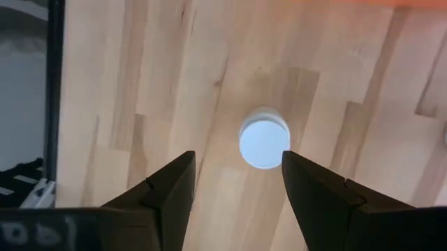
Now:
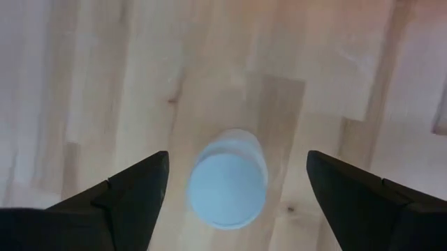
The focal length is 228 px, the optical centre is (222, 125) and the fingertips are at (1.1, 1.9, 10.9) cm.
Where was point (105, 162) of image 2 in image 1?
[166, 130]
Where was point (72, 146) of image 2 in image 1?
[140, 116]
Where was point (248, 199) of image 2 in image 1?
[280, 150]
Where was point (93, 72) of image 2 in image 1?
[158, 59]
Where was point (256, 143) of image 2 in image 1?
[281, 117]
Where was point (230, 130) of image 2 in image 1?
[261, 107]
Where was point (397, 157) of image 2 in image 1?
[386, 131]
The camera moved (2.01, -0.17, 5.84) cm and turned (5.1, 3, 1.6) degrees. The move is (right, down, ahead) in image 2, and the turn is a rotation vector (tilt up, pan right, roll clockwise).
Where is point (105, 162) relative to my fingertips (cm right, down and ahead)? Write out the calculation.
In image 1: (166, 130)
Lens distortion: small
With the camera's turn undone = (166, 130) rotated by (-5.1, -3, -1.6) degrees = (153, 152)
Disparity in x = 153 - 105 = 48 px
Pixels from centre = 153 - 222 = -69 px
Depth = (focal length · move right - pixels from centre · move ahead) / disparity = (228 · 2.01 - (-69) · 5.84) / 48 = (458.28 - (-402.96)) / 48 = 861.24 / 48 = 17.9 cm
Right of the camera = (x - centre x) · depth / focal length = (105 - 222) · 17.9 / 228 = -9.2 cm
Down from the camera = (y - centre y) · depth / focal length = (162 - 125) · 17.9 / 228 = 2.9 cm
From the fingertips = (right, down, depth) - fingertips = (-9.2, 2.9, 17.9) - (1.1, 1.9, 10.9) = (-10.3, 1.0, 7.0) cm
If I closed now, would that point be between the fingertips? no
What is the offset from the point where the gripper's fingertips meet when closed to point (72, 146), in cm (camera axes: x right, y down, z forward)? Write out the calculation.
In image 1: (140, 116)
Lens distortion: small
With the camera's turn undone = (140, 116) rotated by (-5.1, -3, -1.6) degrees = (126, 139)
Disparity in x = 126 - 72 = 54 px
Pixels from centre = 126 - 222 = -96 px
Depth = (focal length · move right - pixels from centre · move ahead) / disparity = (228 · 2.01 - (-96) · 5.84) / 54 = (458.28 - (-560.64)) / 54 = 1018.92 / 54 = 18.9 cm
Right of the camera = (x - centre x) · depth / focal length = (72 - 222) · 18.9 / 228 = -12.4 cm
Down from the camera = (y - centre y) · depth / focal length = (146 - 125) · 18.9 / 228 = 1.7 cm
From the fingertips = (right, down, depth) - fingertips = (-12.4, 1.7, 18.9) - (1.1, 1.9, 10.9) = (-13.5, -0.2, 8.0) cm
If I closed now, would that point be between the fingertips? no
